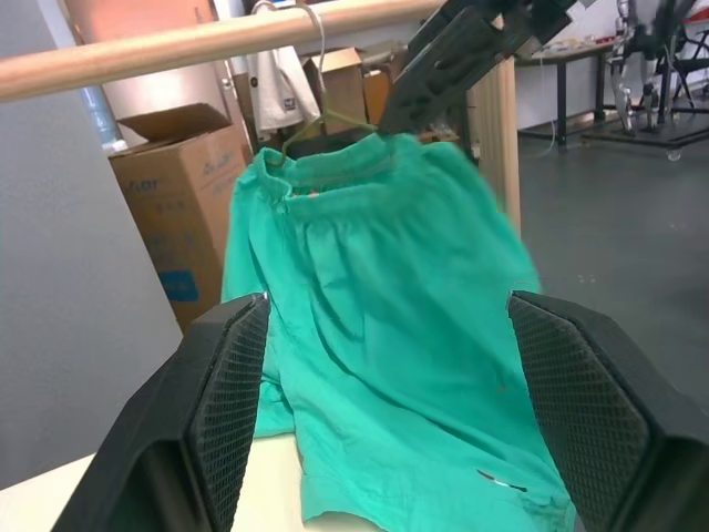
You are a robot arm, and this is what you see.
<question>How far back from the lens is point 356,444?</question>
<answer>Roughly 31.0 cm from the viewpoint.</answer>
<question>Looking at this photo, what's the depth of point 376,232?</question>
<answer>35.6 cm or so.</answer>
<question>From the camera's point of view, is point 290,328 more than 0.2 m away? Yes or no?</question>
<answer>Yes</answer>
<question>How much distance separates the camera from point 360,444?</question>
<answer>Somewhere near 31.0 cm.</answer>
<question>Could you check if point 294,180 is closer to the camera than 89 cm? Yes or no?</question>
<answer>Yes</answer>
